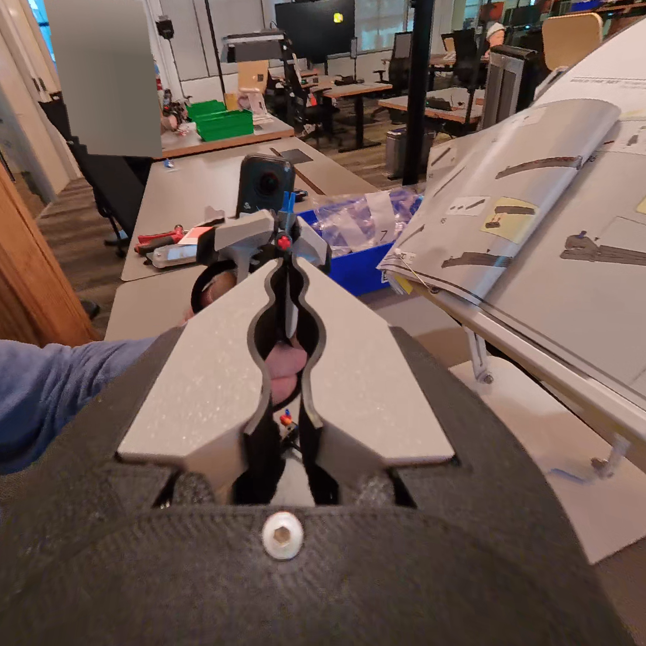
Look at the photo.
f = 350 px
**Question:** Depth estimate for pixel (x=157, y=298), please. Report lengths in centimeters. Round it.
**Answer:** ~70 cm

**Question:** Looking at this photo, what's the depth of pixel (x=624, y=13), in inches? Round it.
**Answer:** ~187 in

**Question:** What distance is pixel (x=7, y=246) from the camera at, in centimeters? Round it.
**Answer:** ~57 cm

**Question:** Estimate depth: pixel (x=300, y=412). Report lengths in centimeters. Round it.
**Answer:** ~8 cm

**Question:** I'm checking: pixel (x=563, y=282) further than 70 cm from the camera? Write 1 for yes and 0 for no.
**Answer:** 0

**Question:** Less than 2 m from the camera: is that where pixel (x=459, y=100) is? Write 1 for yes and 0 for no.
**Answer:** 0

